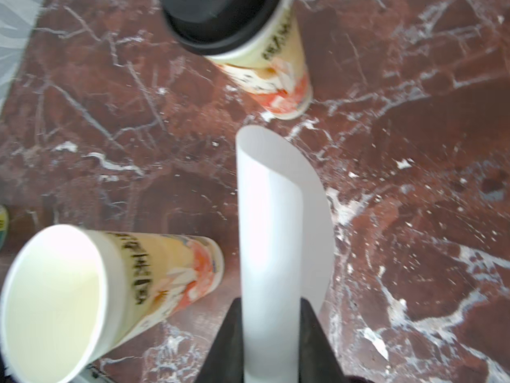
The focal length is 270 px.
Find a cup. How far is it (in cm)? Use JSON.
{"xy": [91, 286], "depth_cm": 22.0}
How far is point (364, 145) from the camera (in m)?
0.293
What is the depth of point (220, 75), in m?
0.375
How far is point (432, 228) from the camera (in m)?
0.257
